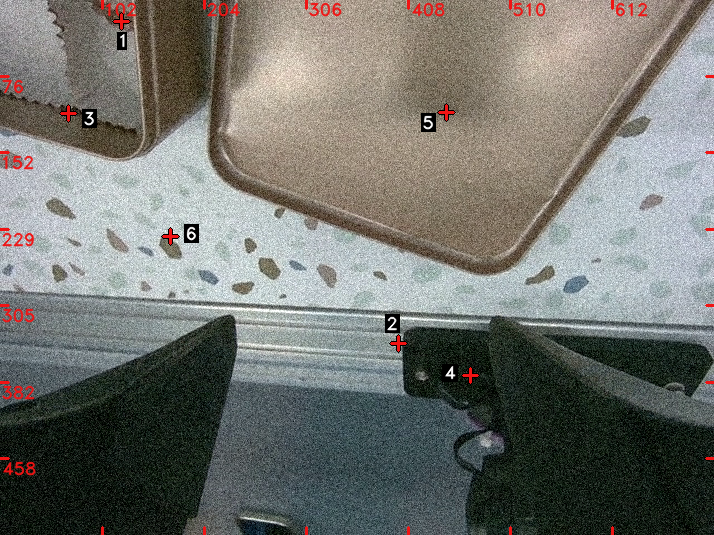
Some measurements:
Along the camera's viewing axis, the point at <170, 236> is 11.7 inches out.
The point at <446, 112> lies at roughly 8.5 inches from the camera.
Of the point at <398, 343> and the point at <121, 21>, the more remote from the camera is the point at <398, 343>.
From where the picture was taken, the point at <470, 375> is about 12.7 inches away.
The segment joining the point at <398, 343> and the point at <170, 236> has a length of 7.0 inches.
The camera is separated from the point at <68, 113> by 8.5 inches.
